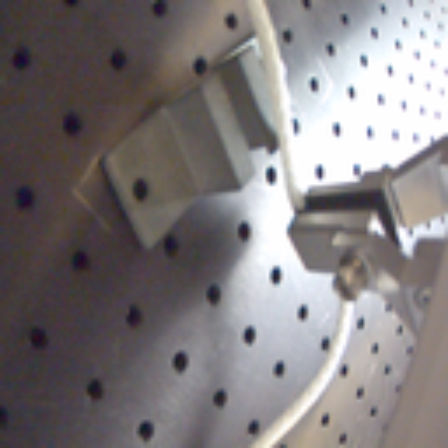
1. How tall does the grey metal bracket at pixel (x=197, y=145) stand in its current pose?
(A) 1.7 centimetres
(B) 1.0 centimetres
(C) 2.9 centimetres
C
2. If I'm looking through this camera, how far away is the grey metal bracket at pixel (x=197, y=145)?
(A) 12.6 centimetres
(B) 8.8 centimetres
A
